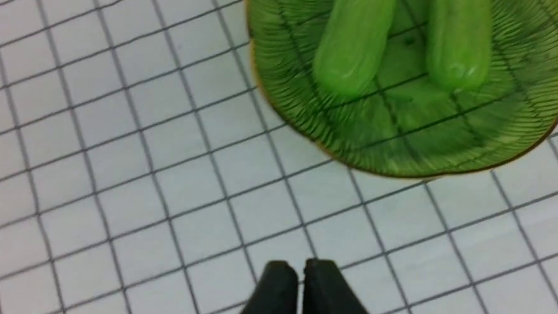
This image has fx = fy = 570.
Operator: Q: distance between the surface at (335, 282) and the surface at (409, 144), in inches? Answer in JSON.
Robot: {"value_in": 13.0}
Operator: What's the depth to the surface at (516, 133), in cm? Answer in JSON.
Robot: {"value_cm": 39.9}
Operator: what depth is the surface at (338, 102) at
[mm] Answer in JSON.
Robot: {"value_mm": 439}
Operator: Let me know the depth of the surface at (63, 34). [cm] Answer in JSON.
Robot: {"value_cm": 49.0}
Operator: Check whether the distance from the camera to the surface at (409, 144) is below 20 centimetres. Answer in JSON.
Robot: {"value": false}
